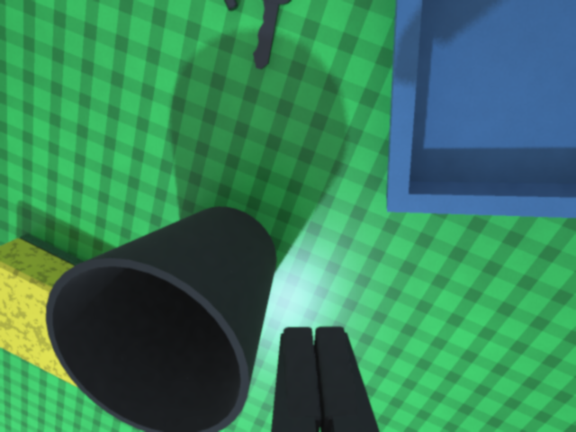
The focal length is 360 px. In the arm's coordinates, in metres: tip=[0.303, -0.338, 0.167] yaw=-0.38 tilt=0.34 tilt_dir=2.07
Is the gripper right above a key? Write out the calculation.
Key: at (267, 31)
Where the gripper would land: (345, 209)
Error right in the image ≈ -0.038 m
Error up in the image ≈ 0.079 m
Image right, in the arm's axes = (cos(yaw), sin(yaw)) = (cos(-0.38), sin(-0.38)) = (0.929, -0.371)
Image up, in the arm's axes = (-sin(yaw), cos(yaw)) = (0.371, 0.929)
Move = error right * image right + error up * image up = -0.038 * (0.929, -0.371) + 0.079 * (0.371, 0.929) = (-0.006, 0.087) m
Target = tip + move = (0.303, -0.338) + (-0.006, 0.087) = (0.297, -0.251) m
Length of the move = sqrt((-0.006)^2 + 0.087^2) = 0.087 m
Lined up (within 0.02 m)? 0.087 >= 0.02, so no
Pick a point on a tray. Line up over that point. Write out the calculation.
Tray: at (483, 108)
Where the gripper would land: (345, 209)
Error right in the image ≈ 0.052 m
Error up in the image ≈ 0.050 m
Image right, in the arm's axes = (cos(yaw), sin(yaw)) = (cos(-0.38), sin(-0.38)) = (0.929, -0.371)
Image up, in the arm's axes = (-sin(yaw), cos(yaw)) = (0.371, 0.929)
Move = error right * image right + error up * image up = 0.052 * (0.929, -0.371) + 0.050 * (0.371, 0.929) = (0.067, 0.027) m
Target = tip + move = (0.303, -0.338) + (0.067, 0.027) = (0.370, -0.311) m
Length of the move = sqrt(0.067^2 + 0.027^2) = 0.072 m
Lined up before moving (within 0.02 m)? 0.072 >= 0.02, so no
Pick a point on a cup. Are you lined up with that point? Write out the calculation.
Cup: at (162, 328)
Where the gripper would land: (345, 209)
Error right in the image ≈ -0.082 m
Error up in the image ≈ -0.055 m
Image right, in the arm's axes = (cos(yaw), sin(yaw)) = (cos(-0.38), sin(-0.38)) = (0.929, -0.371)
Image up, in the arm's axes = (-sin(yaw), cos(yaw)) = (0.371, 0.929)
Move = error right * image right + error up * image up = -0.082 * (0.929, -0.371) + (-0.055) * (0.371, 0.929) = (-0.097, -0.021) m
Target = tip + move = (0.303, -0.338) + (-0.097, -0.021) = (0.206, -0.359) m
Length of the move = sqrt((-0.097)^2 + (-0.021)^2) = 0.099 m
Lined up (within 0.02 m)? 0.099 >= 0.02, so no
